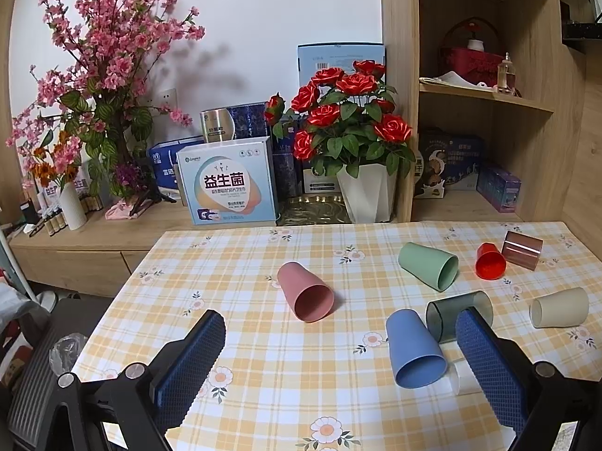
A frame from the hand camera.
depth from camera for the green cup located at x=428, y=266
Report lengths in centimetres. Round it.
Maybe 50 cm.
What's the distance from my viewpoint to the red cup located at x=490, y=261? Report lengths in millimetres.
Around 533 mm.
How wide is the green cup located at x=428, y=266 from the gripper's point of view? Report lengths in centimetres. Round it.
Somewhere near 7 cm.
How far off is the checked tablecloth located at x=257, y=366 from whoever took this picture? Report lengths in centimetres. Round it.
The checked tablecloth located at x=257, y=366 sits about 38 cm away.
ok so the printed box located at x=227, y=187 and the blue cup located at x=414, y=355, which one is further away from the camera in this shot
The farther one is the printed box.
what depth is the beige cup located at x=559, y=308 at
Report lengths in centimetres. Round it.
The camera is 37 cm from the beige cup located at x=559, y=308.
